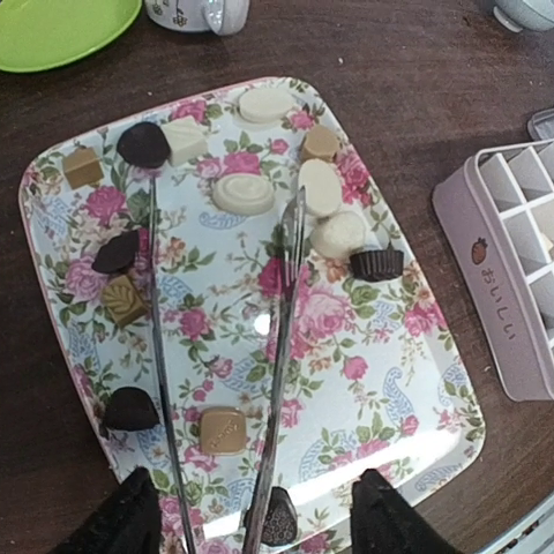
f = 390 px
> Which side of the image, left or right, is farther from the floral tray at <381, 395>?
Left
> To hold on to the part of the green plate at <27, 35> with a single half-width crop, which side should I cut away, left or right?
Right
